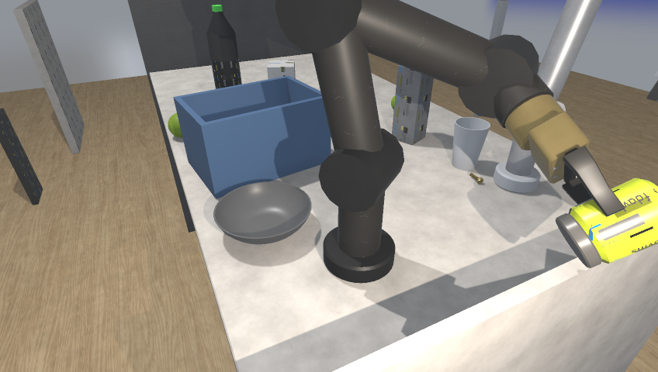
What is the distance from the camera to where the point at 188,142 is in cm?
88.0

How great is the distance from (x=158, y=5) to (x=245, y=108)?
0.924 m

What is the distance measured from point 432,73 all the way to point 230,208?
0.451 metres

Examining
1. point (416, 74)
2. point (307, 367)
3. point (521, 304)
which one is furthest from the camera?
point (416, 74)

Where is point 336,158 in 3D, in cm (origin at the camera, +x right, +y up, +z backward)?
(1.0, 3.7, -51.1)

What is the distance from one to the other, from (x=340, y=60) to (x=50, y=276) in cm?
203.2

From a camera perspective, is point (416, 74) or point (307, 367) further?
point (416, 74)

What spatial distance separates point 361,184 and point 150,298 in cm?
156.8

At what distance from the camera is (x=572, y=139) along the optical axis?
422 millimetres

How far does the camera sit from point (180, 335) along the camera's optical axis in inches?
61.13

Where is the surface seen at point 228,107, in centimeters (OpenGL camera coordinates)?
(-24.9, 19.5, -93.6)

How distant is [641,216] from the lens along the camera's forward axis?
0.385 m

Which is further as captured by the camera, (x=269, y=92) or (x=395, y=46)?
(x=269, y=92)

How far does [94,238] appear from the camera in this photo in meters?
2.078

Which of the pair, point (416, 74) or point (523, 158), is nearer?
point (523, 158)

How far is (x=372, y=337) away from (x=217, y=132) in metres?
0.479

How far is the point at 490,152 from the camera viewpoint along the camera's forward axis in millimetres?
992

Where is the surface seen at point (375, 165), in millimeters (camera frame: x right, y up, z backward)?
(63, 27, -504)

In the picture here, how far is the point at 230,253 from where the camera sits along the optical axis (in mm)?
670

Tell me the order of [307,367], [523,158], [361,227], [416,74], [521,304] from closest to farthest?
1. [521,304]
2. [307,367]
3. [361,227]
4. [523,158]
5. [416,74]

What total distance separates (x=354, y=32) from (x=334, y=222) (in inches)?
15.21

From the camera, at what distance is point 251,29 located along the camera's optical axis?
173.9 centimetres

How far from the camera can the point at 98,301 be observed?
1708mm
